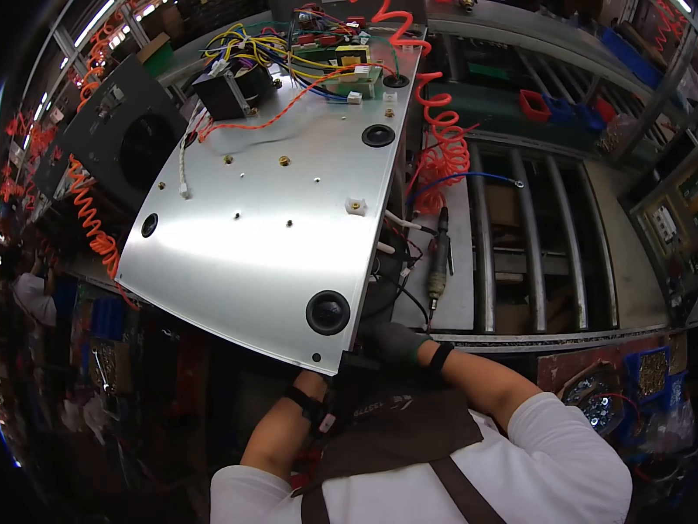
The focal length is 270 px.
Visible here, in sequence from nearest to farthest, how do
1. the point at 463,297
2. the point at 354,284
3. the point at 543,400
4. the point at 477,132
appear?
the point at 354,284, the point at 543,400, the point at 463,297, the point at 477,132

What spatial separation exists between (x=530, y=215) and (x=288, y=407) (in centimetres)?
74.4

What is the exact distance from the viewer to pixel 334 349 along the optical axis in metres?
0.169

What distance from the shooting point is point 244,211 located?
21.9cm

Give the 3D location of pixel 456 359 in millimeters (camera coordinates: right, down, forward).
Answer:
(168, 154, 380)

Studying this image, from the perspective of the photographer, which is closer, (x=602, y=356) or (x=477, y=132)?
(x=602, y=356)

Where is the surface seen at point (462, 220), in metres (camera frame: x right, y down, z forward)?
(0.286, -0.106, 0.633)

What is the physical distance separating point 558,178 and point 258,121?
2.867ft

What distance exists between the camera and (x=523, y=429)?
0.211 metres

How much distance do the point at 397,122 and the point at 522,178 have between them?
647mm

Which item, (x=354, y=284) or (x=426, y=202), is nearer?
(x=354, y=284)

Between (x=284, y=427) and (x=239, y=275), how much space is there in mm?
261

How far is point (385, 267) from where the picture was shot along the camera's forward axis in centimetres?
56.3

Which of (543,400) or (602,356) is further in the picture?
(602,356)

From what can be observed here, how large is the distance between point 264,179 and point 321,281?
114 mm

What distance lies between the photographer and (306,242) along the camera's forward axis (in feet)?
0.648

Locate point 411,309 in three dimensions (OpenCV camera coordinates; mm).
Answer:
(137, 105, 577)

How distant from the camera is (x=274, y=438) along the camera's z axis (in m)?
0.309

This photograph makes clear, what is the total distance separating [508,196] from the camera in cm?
102.2

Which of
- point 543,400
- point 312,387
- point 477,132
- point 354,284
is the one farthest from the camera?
point 477,132

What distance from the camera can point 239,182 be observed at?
0.233m

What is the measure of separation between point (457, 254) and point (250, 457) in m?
0.593

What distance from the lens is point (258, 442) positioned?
300mm
